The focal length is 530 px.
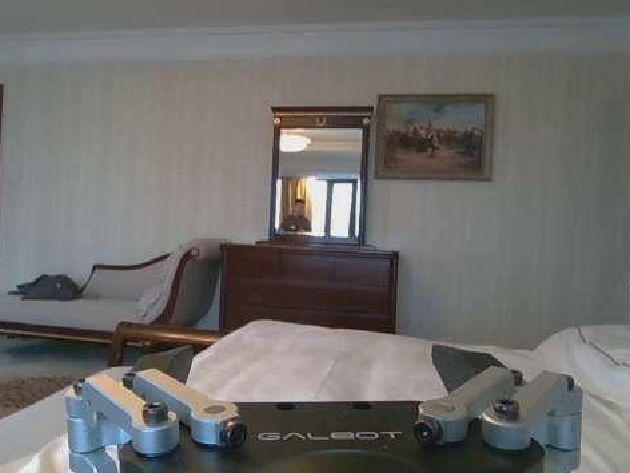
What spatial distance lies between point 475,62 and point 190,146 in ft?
6.851

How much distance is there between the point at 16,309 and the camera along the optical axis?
3.287 m

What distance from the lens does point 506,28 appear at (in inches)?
140.68

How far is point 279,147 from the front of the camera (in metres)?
3.732

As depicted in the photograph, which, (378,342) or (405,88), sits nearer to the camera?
(378,342)

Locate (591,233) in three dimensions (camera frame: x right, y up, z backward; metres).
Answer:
(1.793, 0.023, -3.504)

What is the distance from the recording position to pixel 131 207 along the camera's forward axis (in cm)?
390.2

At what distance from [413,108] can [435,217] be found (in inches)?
29.86

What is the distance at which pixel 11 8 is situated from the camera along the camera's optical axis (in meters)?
3.460

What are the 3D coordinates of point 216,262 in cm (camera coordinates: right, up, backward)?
(-65.5, -17.1, -346.0)

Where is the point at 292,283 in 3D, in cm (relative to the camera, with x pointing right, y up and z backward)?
(-14.4, -29.6, -330.9)

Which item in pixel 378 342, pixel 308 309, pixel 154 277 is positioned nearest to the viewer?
pixel 378 342

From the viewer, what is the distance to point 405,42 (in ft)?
12.001

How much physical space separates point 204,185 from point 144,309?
3.428 ft

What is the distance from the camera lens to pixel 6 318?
3272 millimetres

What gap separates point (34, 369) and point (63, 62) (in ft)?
7.686

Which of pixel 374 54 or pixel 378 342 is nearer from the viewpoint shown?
pixel 378 342

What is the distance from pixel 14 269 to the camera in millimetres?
4006

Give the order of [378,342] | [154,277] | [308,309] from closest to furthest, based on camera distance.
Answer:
[378,342], [308,309], [154,277]

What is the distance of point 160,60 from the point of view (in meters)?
3.870

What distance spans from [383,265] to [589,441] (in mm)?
2342

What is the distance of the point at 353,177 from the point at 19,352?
8.549 feet
